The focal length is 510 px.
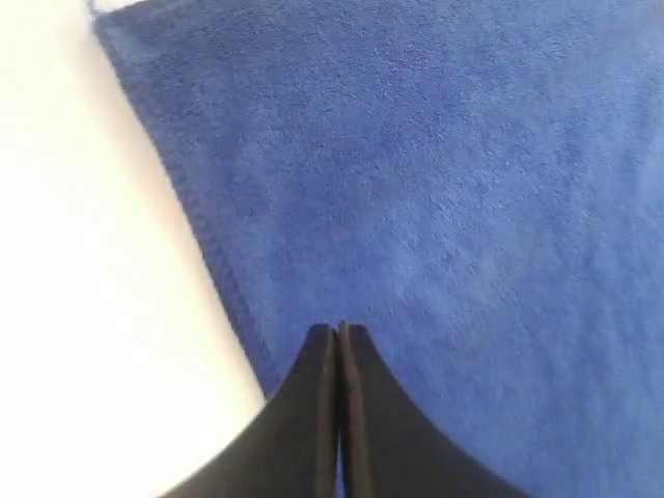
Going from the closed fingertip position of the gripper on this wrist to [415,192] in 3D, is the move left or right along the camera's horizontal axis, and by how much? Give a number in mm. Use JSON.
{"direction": "right", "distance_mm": 36}

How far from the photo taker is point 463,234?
0.746ft

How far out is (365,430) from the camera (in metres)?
0.075

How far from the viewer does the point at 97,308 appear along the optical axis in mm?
191

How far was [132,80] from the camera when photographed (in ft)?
0.634

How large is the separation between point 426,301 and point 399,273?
0.017 metres

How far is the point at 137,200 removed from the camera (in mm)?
198

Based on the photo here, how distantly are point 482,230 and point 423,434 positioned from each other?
0.170m

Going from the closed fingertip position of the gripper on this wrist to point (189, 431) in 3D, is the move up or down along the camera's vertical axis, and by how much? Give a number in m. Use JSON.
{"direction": "down", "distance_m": 0.048}

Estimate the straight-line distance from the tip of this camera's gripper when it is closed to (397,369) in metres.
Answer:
0.098

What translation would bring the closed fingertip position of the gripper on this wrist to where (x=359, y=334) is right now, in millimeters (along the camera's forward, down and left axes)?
(-11, -9, -5)

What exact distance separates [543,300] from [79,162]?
0.678 ft

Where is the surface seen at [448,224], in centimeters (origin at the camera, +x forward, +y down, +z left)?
(22.6, -0.1, -5.2)

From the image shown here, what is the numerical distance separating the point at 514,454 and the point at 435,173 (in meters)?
0.129

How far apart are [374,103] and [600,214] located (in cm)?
12.9

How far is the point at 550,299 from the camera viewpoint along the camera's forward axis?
24.1 cm

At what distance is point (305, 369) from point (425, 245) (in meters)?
0.137

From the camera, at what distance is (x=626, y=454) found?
24.9 centimetres

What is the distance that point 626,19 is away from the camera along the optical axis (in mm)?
266

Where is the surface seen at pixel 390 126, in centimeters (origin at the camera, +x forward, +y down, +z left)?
(22.1, -4.3, -2.6)

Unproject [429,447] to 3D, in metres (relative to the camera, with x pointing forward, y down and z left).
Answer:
(0.070, 0.030, -0.013)

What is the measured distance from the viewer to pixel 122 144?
0.197m
